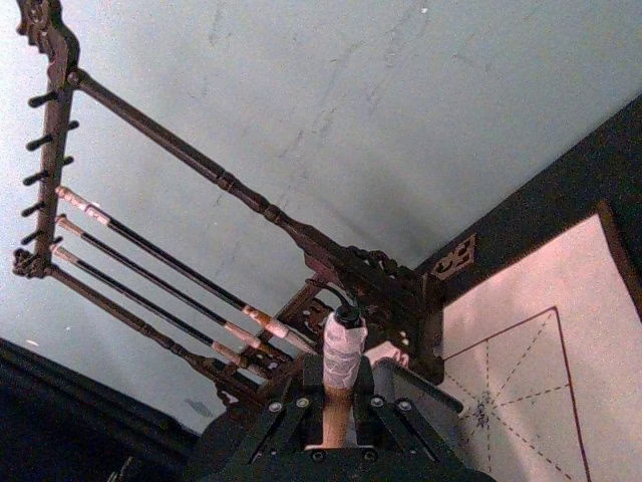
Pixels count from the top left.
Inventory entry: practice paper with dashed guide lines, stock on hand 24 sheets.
Q1. Distance of the surface at 578,72 from camera < 24 in?
A1. Yes.

Q2. Less than 16 in between the lens and the surface at 599,315?
A2. Yes.

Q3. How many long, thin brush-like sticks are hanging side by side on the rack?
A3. There are three hanging on the rack.

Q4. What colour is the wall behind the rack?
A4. Pale blue-grey

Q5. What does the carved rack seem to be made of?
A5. Dark wood

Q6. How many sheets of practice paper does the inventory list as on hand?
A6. 24 sheets

Q7. I need to know: is the spot at 341,352 over 3.6 in from the camera?
A7. Yes.

Q8. The surface at 361,15 is less than 9 in from camera, true?
A8. No.

